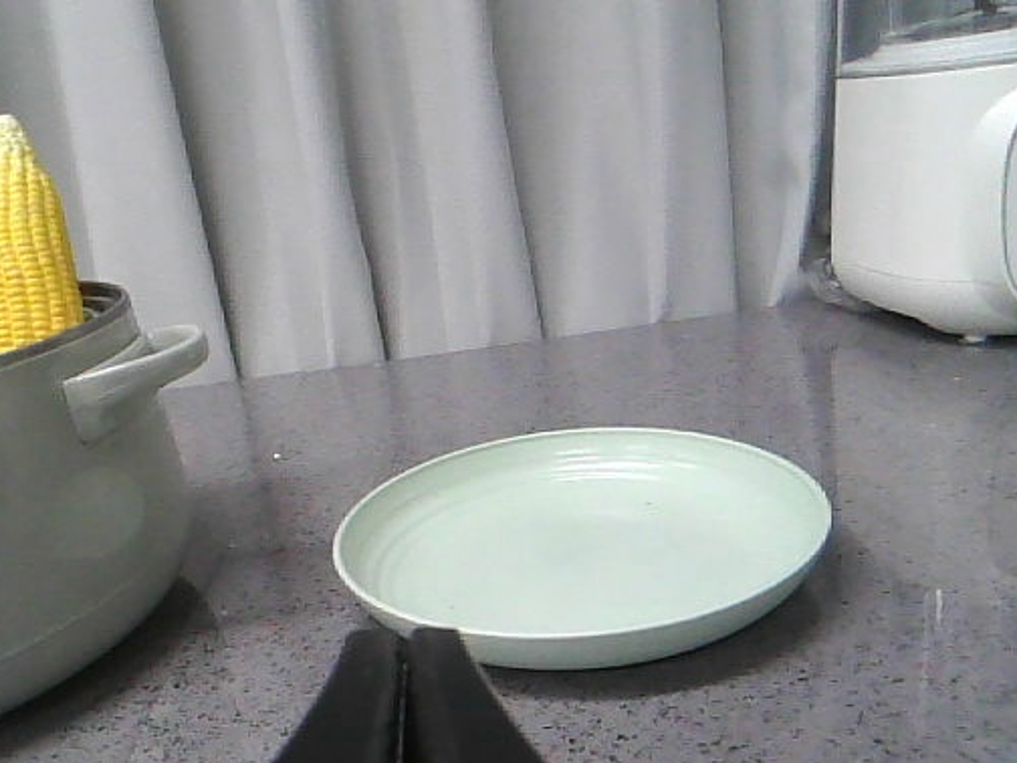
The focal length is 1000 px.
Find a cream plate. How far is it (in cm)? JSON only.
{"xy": [596, 546], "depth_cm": 43.1}
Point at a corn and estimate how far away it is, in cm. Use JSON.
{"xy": [27, 301], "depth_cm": 42.6}
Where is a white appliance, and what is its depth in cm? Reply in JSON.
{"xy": [941, 152], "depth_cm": 58.7}
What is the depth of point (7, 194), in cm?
43.6
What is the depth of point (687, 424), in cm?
57.3
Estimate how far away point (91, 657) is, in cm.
38.2
